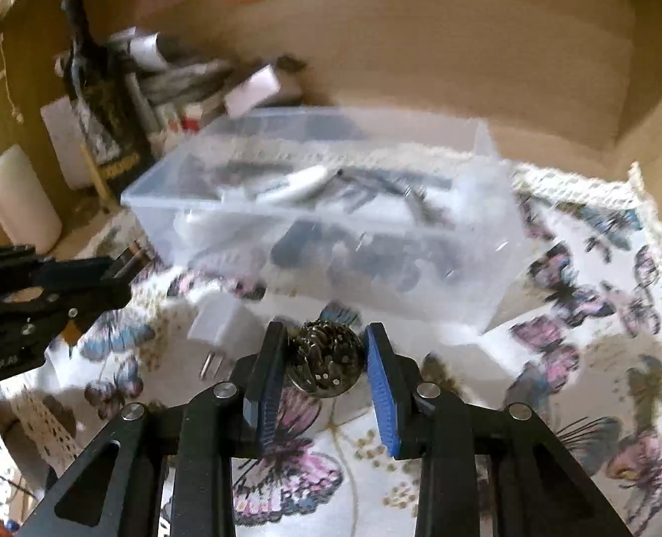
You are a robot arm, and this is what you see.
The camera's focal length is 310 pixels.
Camera distance of the metal filigree ball near column 326, row 358? (Unit: centimetres) Use a full sentence.
Answer: Measured from the camera, the metal filigree ball near column 326, row 358 is 11.0 centimeters away.
Camera distance of the spot at column 496, row 87? (Unit: centimetres) Use a full sentence.
Answer: Measured from the camera, the spot at column 496, row 87 is 27.6 centimeters away.
Camera distance of the spot at column 377, row 172? (Unit: centimetres) Use a full sentence.
Answer: Measured from the camera, the spot at column 377, row 172 is 30.3 centimeters away.
Camera distance of the spot at column 532, row 146? (Unit: centimetres) Use a full sentence.
Answer: Measured from the camera, the spot at column 532, row 146 is 30.9 centimeters away.
Camera distance of the spot at column 410, row 221? (Unit: centimetres) Use a full sentence.
Answer: Measured from the camera, the spot at column 410, row 221 is 24.8 centimeters away.
Camera distance of the spot at column 274, row 74? (Unit: centimetres) Use a full sentence.
Answer: Measured from the camera, the spot at column 274, row 74 is 28.8 centimeters away.
How far back from the lens is the spot at column 515, row 90? (Unit: centimetres) Use a full sentence.
Answer: The spot at column 515, row 90 appears at a camera distance of 26.9 centimeters.
Compute the norm of the vector from the spot at column 496, row 87 to the metal filigree ball near column 326, row 358. (Unit: centimetres) Use a full sentence.
Answer: The real-world distance between the spot at column 496, row 87 and the metal filigree ball near column 326, row 358 is approximately 35.4 centimeters.
